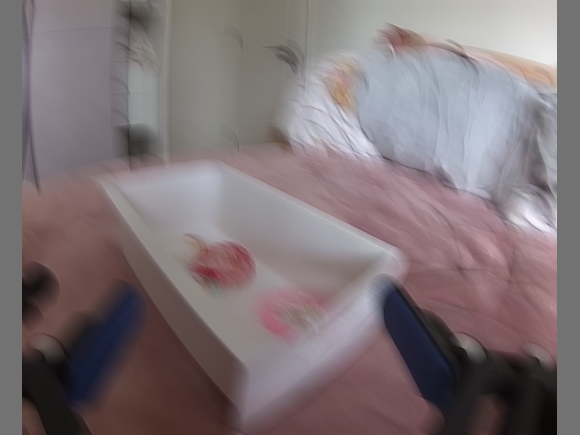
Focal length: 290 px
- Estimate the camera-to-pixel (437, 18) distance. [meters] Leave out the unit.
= 1.08
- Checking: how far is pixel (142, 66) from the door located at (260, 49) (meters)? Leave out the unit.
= 0.96
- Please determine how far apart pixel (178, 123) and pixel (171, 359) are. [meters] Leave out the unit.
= 2.38
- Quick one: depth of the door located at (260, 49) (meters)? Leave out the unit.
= 2.00
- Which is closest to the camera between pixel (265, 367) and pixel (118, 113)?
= pixel (265, 367)
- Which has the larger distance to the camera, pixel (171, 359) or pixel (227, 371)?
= pixel (171, 359)
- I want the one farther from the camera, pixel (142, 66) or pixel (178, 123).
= pixel (178, 123)
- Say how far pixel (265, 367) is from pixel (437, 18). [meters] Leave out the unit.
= 1.61
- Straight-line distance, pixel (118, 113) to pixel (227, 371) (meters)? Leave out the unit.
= 1.71
